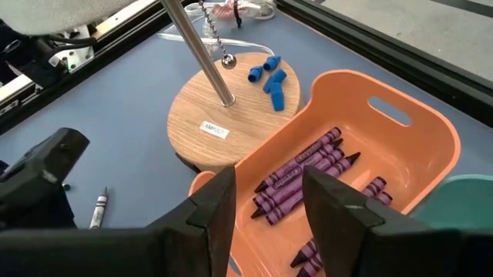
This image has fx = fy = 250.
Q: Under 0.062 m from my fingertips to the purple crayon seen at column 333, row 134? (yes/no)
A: No
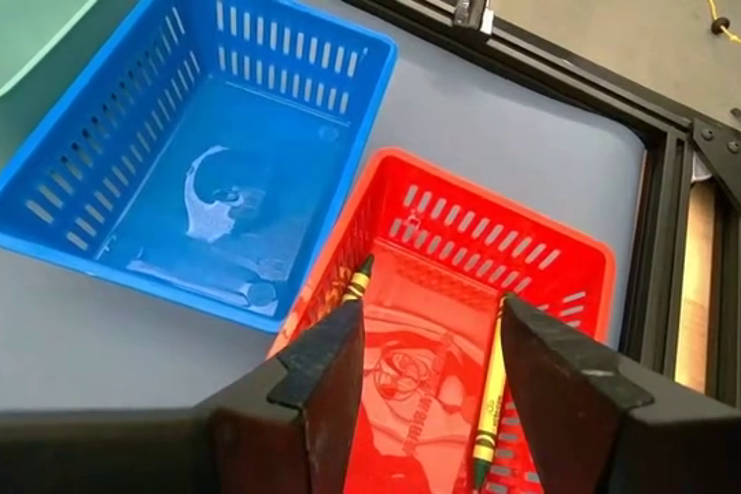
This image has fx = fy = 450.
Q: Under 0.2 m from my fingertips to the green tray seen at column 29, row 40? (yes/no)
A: No
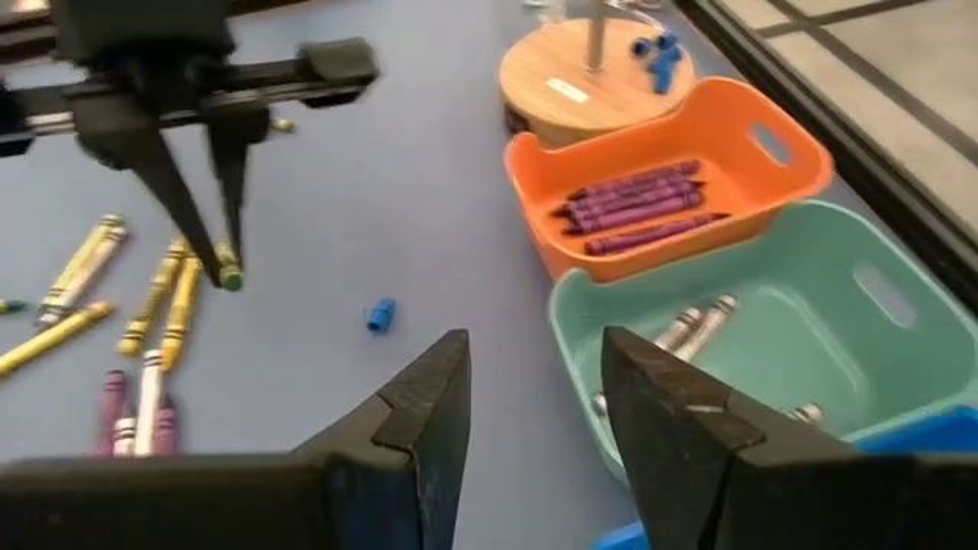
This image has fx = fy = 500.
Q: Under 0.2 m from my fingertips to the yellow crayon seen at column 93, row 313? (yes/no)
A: No
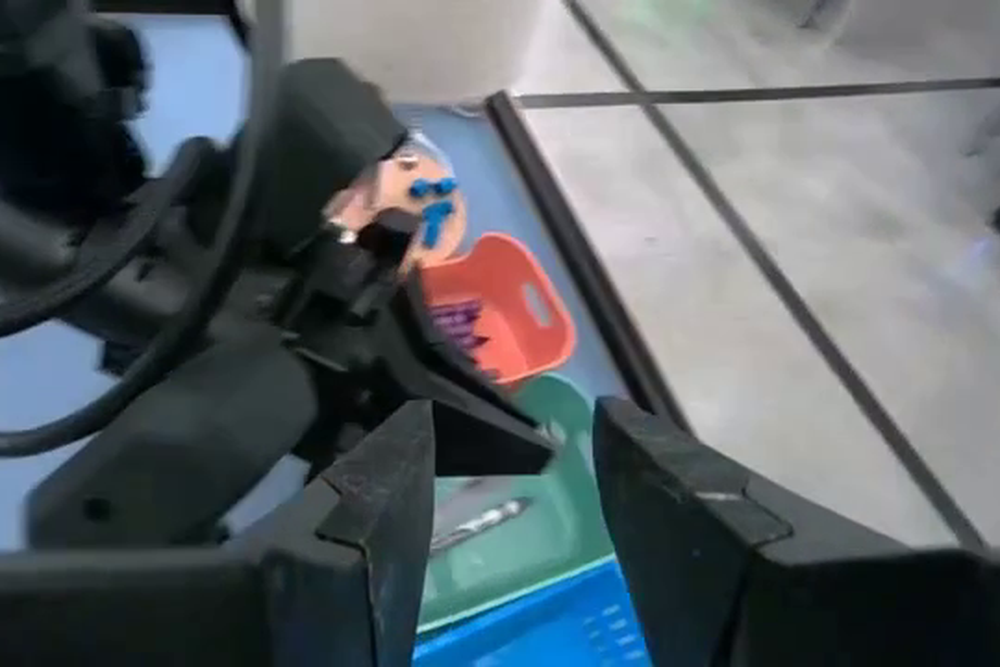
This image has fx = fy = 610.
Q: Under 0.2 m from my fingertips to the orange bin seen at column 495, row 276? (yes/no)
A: No
